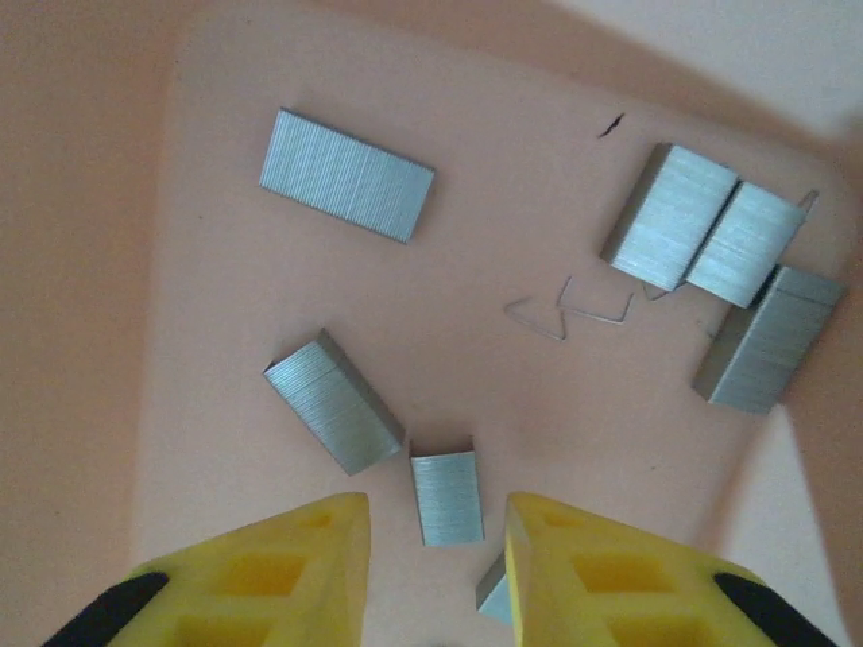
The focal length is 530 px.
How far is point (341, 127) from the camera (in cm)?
8.6
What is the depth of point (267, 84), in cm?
8.4
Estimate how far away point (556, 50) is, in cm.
8.0
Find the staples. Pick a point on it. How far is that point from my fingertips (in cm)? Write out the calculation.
Where the fingertips would meet: at (439, 517), depth ≈ 9.3 cm
Staples: at (347, 175), depth ≈ 8.2 cm
Ahead = object depth − fingertip depth = 8.2 − 9.3 = -1.1 cm
Right of the fingertips ≈ -1.4 cm
Down from the fingertips ≈ -5.8 cm
Total distance = √(ahead² + right² + down²) = √((-1.1)² + (-1.4)² + (-5.8)²) = 6.1 cm
